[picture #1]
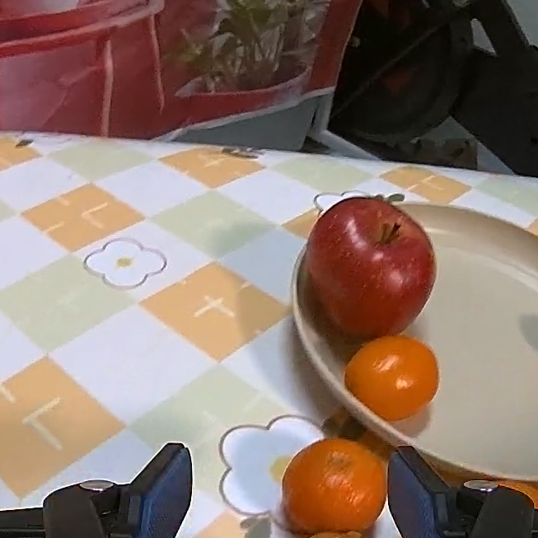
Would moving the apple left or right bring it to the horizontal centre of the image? Left
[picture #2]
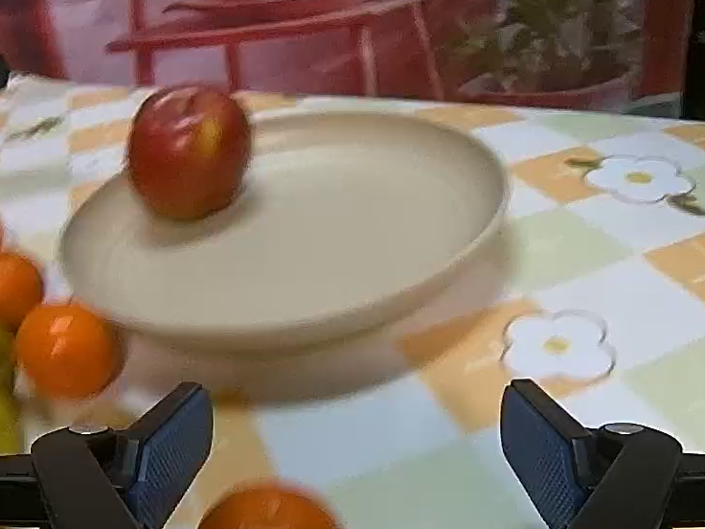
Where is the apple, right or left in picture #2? Left
